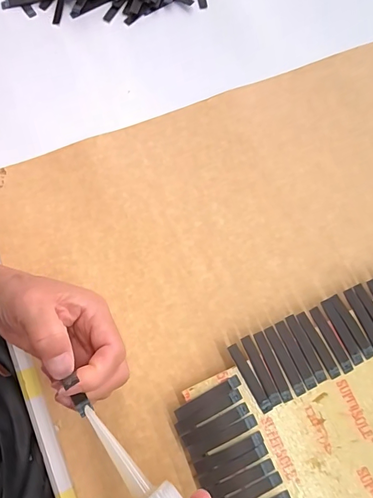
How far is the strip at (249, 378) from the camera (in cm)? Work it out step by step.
Opposite edges: (231, 344), (268, 411)
Actual span ≈ 6.4 cm
Apparent span = √((268 - 231)² + (411 - 344)²) = 77 px
Focal length ≈ 370 px
Distance = focal length × actual span / apparent span = 370 × 6.4 / 77 = 30.8 cm
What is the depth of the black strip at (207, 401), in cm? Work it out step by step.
Opposite edges: (176, 418), (240, 382)
Actual span ≈ 6.1 cm
Apparent span = √((240 - 176)² + (418 - 382)²) = 73 px
Distance = focal length × actual span / apparent span = 370 × 6.1 / 73 = 30.9 cm
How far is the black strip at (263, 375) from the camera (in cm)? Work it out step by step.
Opposite edges: (244, 337), (278, 404)
Actual span ≈ 6.3 cm
Apparent span = √((278 - 244)² + (404 - 337)²) = 75 px
Distance = focal length × actual span / apparent span = 370 × 6.3 / 75 = 31.1 cm
